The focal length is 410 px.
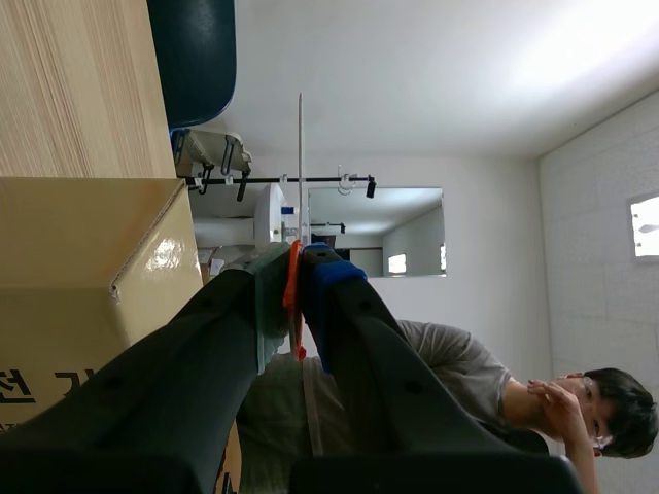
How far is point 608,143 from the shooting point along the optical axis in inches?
81.25

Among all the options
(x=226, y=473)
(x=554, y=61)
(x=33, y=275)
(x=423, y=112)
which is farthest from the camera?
(x=423, y=112)

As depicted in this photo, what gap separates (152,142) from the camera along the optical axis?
44.7 cm

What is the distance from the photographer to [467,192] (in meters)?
2.626

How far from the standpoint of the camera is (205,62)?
20.35 inches

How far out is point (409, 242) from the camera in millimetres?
3092

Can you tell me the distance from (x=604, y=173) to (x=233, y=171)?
205.0 cm

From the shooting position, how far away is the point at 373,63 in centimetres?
159.6

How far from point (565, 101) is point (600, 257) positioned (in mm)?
850

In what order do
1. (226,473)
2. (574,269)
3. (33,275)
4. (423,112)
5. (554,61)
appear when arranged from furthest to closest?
1. (574,269)
2. (423,112)
3. (554,61)
4. (226,473)
5. (33,275)

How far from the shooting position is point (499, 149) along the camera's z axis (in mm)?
2504

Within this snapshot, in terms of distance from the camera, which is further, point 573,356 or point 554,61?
point 573,356

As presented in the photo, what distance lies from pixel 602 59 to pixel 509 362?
1.768 metres

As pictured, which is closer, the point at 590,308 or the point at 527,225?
the point at 590,308

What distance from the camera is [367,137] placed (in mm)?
2315

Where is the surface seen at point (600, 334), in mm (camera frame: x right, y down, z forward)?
(1420, 485, 2131)

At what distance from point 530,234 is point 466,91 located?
121.7 centimetres

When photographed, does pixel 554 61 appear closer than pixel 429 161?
Yes

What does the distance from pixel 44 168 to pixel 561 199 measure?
2670 millimetres

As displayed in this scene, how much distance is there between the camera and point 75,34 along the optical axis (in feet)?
0.993

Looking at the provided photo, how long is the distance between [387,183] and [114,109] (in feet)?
7.723

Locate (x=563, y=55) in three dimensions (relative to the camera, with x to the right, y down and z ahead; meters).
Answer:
(0.879, -0.731, 1.532)

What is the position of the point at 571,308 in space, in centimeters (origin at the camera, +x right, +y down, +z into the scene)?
(138.6, 37.4, 234.1)
